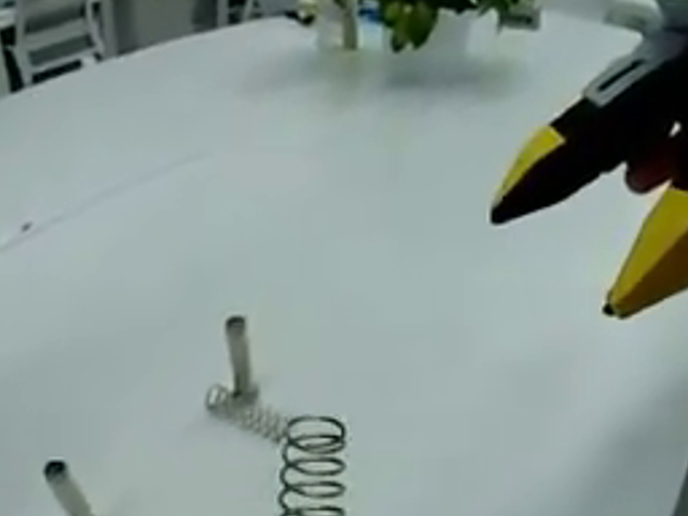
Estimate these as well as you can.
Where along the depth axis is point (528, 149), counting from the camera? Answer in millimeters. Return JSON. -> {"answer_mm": 232}
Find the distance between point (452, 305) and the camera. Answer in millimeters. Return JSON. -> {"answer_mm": 406}
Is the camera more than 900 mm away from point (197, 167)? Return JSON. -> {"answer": false}
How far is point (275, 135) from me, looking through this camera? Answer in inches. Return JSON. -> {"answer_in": 26.7}
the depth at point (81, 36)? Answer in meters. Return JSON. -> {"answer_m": 2.688}
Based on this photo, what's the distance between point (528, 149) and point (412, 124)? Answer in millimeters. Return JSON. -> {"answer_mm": 499}
